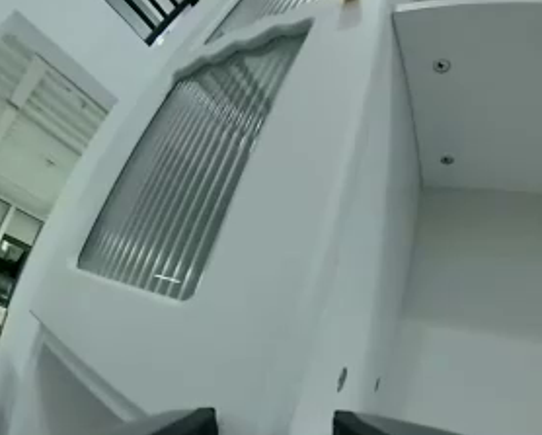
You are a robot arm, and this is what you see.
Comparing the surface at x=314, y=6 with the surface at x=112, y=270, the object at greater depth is the surface at x=314, y=6.
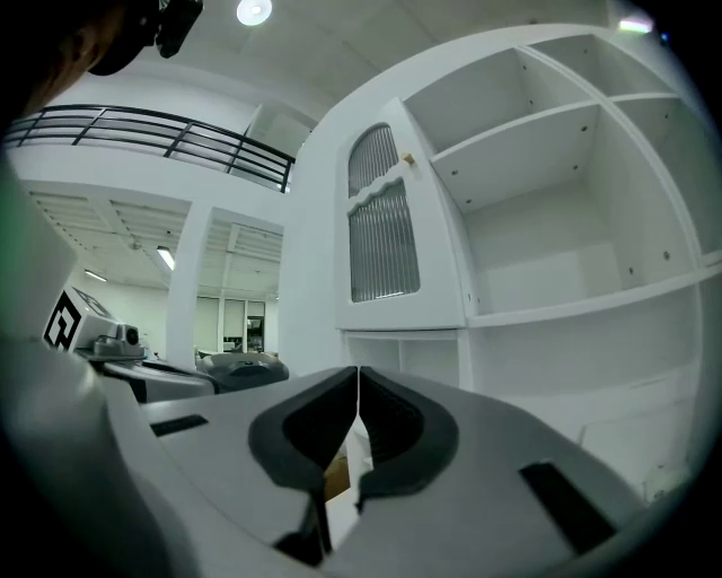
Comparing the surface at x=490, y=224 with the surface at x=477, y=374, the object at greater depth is the surface at x=490, y=224.
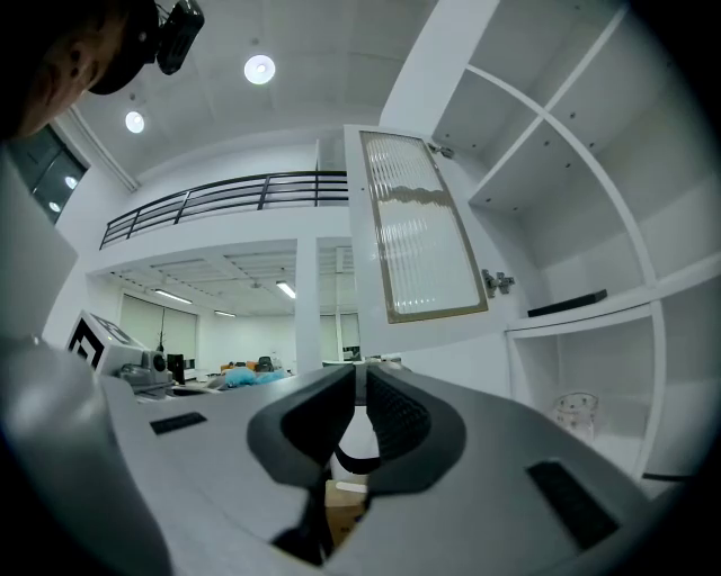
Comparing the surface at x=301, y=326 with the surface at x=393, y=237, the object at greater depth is the surface at x=301, y=326.
